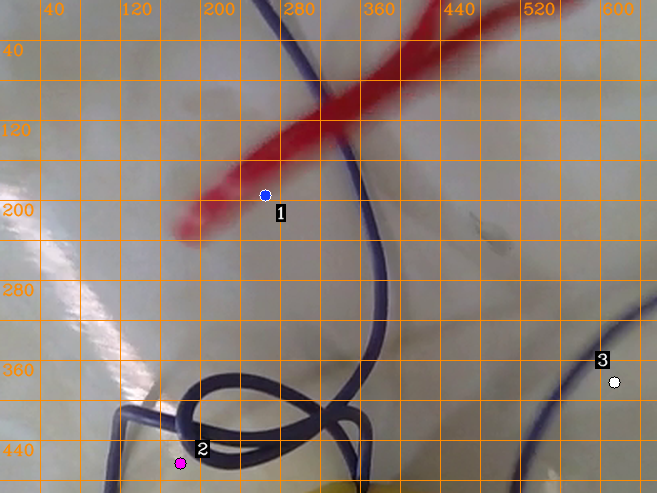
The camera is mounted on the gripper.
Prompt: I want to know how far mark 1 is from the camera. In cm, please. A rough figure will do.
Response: 9 centimetres.

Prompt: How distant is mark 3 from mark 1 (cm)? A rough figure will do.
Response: 6 centimetres.

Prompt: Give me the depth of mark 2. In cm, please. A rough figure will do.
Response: 9 centimetres.

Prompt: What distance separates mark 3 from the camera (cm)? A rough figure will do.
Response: 9 centimetres.

